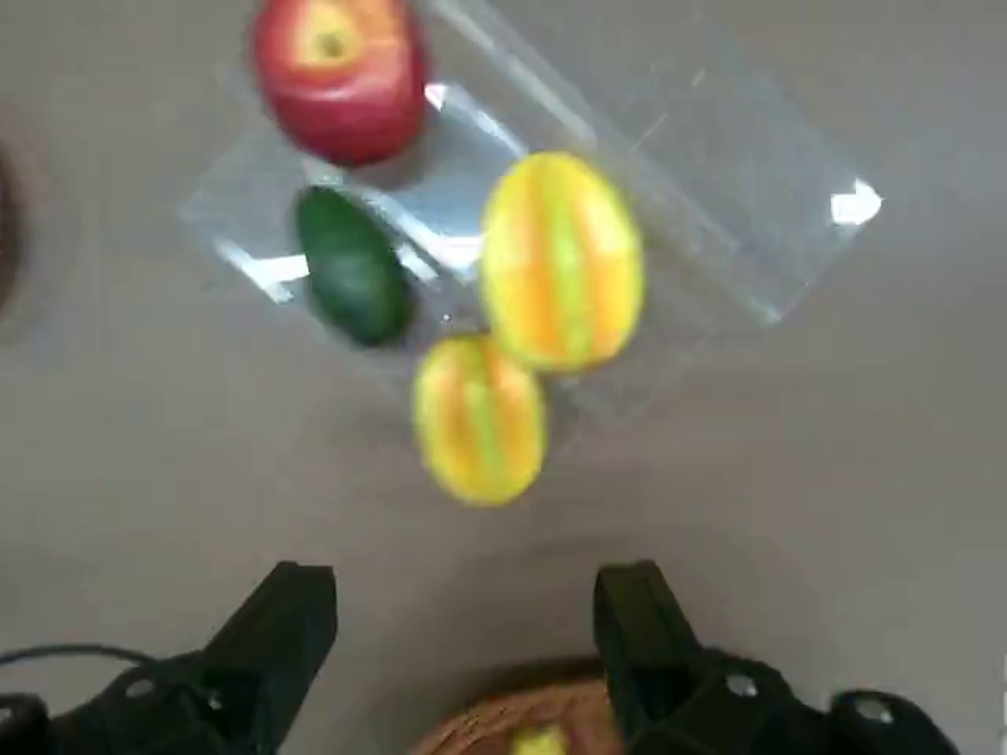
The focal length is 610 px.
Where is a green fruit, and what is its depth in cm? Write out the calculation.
Position in the image: (354, 285)
Endpoints: (325, 186), (378, 346)
Size in pixels = sqrt((378 - 325)^2 + (346 - 186)^2) = 169 px
Actual size ≈ 9.4 cm
Depth = focal length * actual size / size in pixels = 610 * 9.4 / 169 = 33.9 cm
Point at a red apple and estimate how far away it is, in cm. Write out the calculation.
Position in the image: (339, 76)
Endpoints: (260, 84), (424, 84)
Size in pixels = 424 - 260 = 164 px
Actual size ≈ 6.7 cm
Depth = focal length * actual size / size in pixels = 610 * 6.7 / 164 = 24.9 cm
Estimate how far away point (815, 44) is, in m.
0.41
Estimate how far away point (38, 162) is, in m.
0.39
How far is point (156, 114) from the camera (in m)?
0.39
